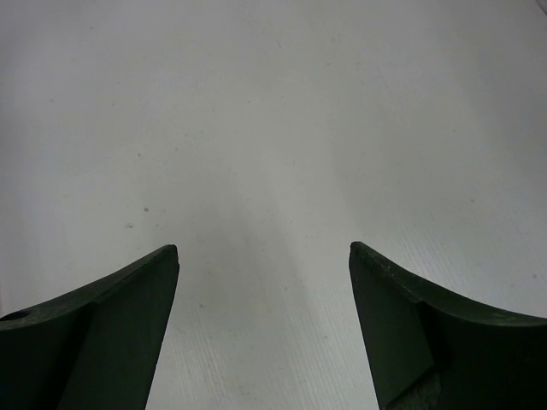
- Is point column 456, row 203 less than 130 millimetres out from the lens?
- no
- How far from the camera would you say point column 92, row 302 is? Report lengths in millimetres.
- Looks like 83 millimetres.
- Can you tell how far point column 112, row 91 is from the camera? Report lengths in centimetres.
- Estimated at 43.5 centimetres.
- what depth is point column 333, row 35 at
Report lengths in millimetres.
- Maybe 396 millimetres.
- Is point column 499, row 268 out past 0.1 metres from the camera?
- yes
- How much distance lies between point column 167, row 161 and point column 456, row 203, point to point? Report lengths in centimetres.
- About 31.7 centimetres.
